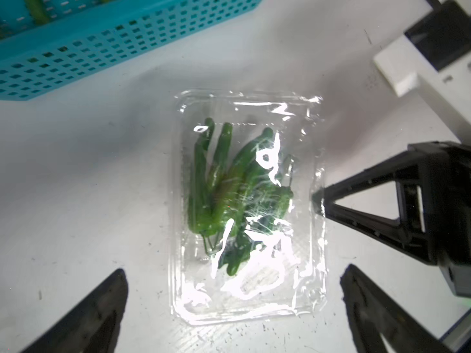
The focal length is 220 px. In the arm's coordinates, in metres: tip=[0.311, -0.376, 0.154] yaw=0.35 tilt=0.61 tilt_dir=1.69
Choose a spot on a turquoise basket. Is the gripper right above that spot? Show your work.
Turquoise basket: pixel (216, 1)
Spot straight below the gripper: (213, 231)
Error right in the image ≈ 0.000 m
Error up in the image ≈ 0.189 m
Image right, in the arm's axes = (cos(yaw), sin(yaw)) = (cos(0.35), sin(0.35)) = (0.939, 0.343)
Image up, in the arm's axes = (-sin(yaw), cos(yaw)) = (-0.343, 0.939)
Move = error right × image right + error up × image up = 0.000 × (0.939, 0.343) + 0.189 × (-0.343, 0.939) = (-0.065, 0.177) m
Goal = tip + move = (0.311, -0.376) + (-0.065, 0.177) = (0.246, -0.199) m
Distance to move = √((-0.065)² + 0.177²) = 0.189 m
Lined up (within 0.02 m)? 0.189 ≥ 0.02, so no
